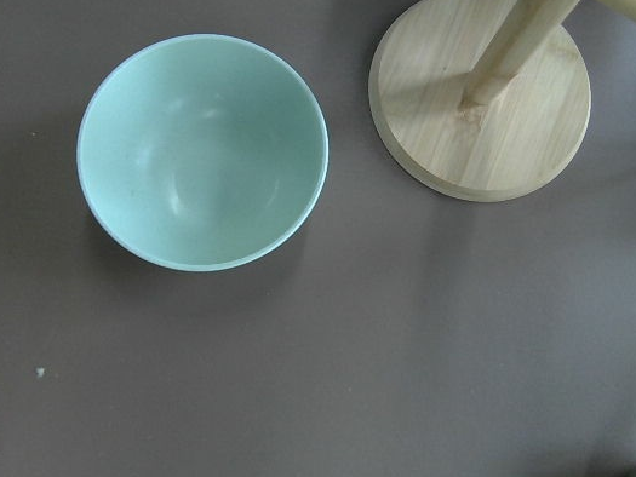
**Checking: how far is pixel (x=629, y=314) from my camera right now? Reply in plain English.**
I'd say 35.7 cm.

**Checking: how far is pixel (x=268, y=108) from my camera right now? Reply in plain English.**
I'd say 33.7 cm.

**Checking: how far is pixel (x=297, y=434) from my camera right now? Reply in plain English.**
I'd say 33.6 cm.

**Checking: how far is pixel (x=452, y=183) from my camera right now? Reply in plain English.**
I'd say 35.7 cm.

**Checking: how far is pixel (x=565, y=286) from my camera right now? Reply in plain English.**
I'd say 35.8 cm.

**Checking: how far is pixel (x=119, y=357) from my camera right now? Reply in plain English.**
I'd say 34.0 cm.

**I want to know how far pixel (x=247, y=64) is from the camera. Reply in plain English.**
It's about 32.5 cm away.

